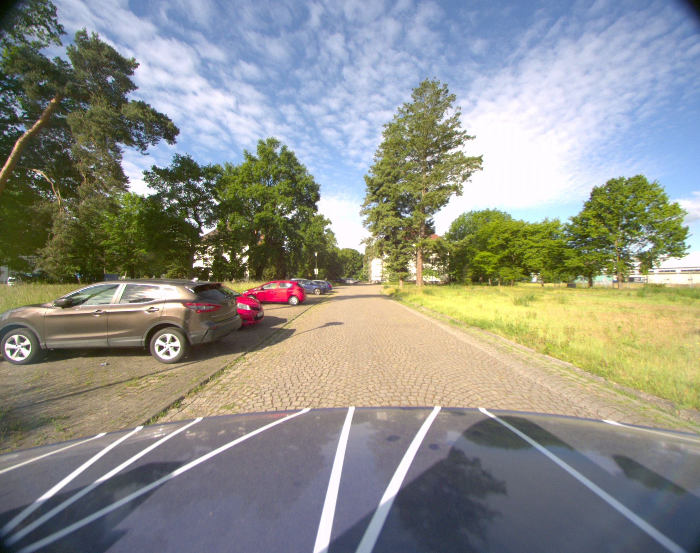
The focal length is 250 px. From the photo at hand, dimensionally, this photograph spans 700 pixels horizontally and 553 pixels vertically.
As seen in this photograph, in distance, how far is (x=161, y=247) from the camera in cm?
3091

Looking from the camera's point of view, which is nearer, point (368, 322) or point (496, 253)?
point (368, 322)

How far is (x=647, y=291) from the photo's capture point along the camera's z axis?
2016cm

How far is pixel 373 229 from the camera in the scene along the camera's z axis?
38.5 metres

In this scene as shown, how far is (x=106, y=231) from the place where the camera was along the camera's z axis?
140 ft

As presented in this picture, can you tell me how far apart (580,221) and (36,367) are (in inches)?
1624

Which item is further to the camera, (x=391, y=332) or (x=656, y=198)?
(x=656, y=198)

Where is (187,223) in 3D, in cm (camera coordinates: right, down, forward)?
(-1843, -596, 2916)

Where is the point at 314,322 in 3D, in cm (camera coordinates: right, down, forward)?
(-136, 180, 988)

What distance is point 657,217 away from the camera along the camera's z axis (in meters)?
22.4

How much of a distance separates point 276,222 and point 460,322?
37.0 metres

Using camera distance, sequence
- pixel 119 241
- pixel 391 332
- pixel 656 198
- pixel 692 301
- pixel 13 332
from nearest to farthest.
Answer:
pixel 13 332 → pixel 391 332 → pixel 692 301 → pixel 656 198 → pixel 119 241

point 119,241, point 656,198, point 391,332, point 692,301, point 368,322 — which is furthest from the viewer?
point 119,241

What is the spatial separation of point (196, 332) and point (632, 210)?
112ft

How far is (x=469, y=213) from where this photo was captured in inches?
2373

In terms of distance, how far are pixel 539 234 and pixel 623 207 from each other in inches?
341

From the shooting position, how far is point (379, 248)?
3764 centimetres

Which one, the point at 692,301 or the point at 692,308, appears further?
the point at 692,301

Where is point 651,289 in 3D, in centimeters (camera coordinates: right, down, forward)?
(2433, 106, 2019)

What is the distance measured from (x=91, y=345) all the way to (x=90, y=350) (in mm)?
104

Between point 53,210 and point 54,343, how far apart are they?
2320cm

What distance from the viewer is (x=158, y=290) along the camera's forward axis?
15.9ft

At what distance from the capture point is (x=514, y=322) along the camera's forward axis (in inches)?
339
